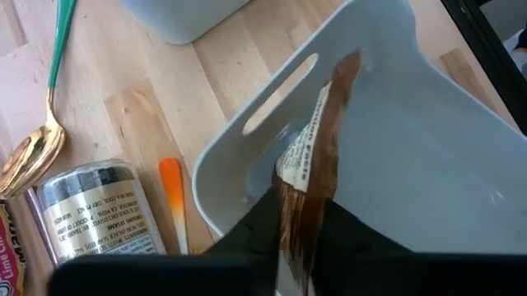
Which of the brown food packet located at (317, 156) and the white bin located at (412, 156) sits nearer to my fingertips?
brown food packet
